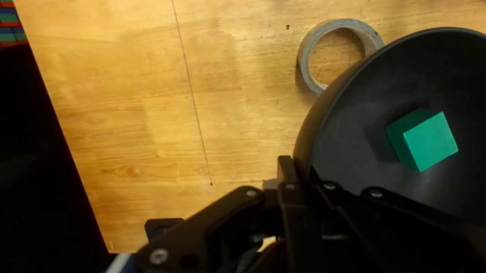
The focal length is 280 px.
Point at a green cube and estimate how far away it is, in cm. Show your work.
Pixel: (428, 140)
Endpoints: (409, 113), (435, 164)
Size in the image = √((435 − 409)² + (164 − 113)²) = 57 px
Physical size ≈ 3.7 cm
Distance from the camera = focal length × physical size ÷ size in the image = 280 × 3.7 ÷ 57 = 18.2 cm
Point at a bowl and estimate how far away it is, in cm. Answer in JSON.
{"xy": [387, 94], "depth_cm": 18.7}
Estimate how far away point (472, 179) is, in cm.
19.3
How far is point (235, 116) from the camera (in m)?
0.401
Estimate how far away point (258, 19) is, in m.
0.349
